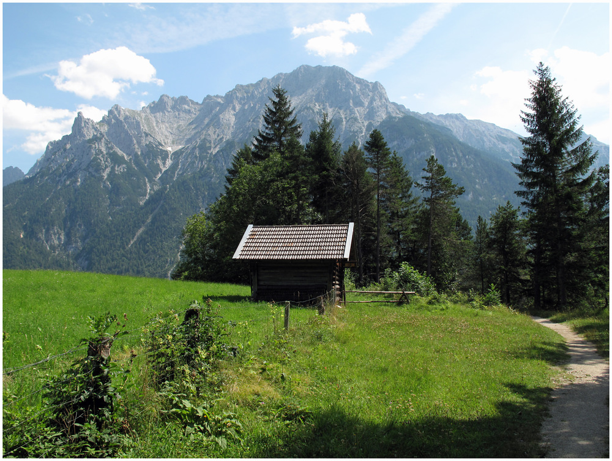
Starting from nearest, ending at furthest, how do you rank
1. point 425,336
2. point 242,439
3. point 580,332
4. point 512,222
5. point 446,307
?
point 242,439
point 425,336
point 580,332
point 446,307
point 512,222

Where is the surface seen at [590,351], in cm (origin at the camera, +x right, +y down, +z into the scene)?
(982, 418, 1206)

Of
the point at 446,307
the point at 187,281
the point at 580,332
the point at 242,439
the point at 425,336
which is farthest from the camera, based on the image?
the point at 187,281

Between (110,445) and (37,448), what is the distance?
80 cm

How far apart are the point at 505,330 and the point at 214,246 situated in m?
34.0

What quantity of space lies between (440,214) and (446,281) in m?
7.43

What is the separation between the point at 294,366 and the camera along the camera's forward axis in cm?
821

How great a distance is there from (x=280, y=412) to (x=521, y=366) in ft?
23.6

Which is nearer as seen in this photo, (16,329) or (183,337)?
(183,337)

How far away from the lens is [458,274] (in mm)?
53031

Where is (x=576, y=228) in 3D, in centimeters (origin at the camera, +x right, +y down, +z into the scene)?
(2122, -17, 2742)

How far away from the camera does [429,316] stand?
17.4 m

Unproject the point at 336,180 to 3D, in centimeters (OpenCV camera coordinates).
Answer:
(343, -554, 3878)

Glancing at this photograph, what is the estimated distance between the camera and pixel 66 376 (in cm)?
466

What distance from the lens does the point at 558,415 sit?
21.5ft

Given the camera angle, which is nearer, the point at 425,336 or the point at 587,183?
the point at 425,336

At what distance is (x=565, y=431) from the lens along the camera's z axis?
592cm

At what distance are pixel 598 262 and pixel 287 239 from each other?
81.8 ft

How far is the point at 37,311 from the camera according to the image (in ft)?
35.9

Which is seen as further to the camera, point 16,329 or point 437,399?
point 16,329

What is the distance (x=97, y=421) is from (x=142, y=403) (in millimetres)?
612

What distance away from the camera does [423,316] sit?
17156 mm

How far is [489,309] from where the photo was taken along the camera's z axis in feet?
76.0
